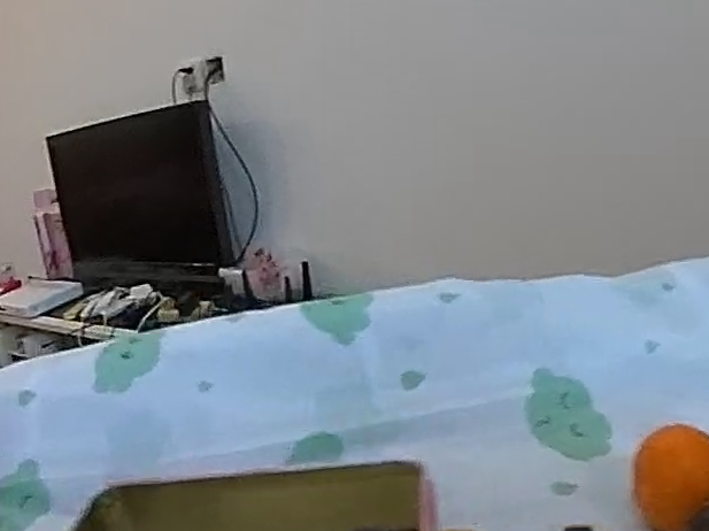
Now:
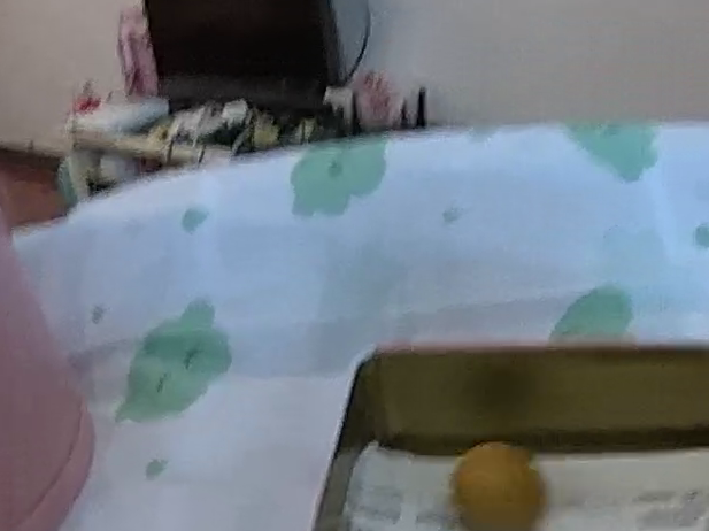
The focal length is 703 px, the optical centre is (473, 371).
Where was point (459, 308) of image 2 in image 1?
[210, 457]
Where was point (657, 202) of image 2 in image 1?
[369, 358]
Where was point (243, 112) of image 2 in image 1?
[147, 293]
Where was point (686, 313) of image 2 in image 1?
[391, 445]
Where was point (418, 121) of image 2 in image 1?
[303, 292]
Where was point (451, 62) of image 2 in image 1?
[329, 237]
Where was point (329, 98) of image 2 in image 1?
[222, 277]
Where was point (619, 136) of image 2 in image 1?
[344, 306]
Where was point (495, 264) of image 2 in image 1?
[238, 421]
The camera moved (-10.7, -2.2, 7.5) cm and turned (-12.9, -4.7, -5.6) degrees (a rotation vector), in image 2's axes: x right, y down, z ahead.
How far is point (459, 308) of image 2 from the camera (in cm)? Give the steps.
Match in image 1: (210, 457)
Lens distortion: too large to triangulate
Estimated depth ≈ 30.0 cm
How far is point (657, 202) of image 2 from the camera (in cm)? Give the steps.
Match in image 1: (369, 358)
Lens distortion: too large to triangulate
Estimated depth ≈ 31.4 cm
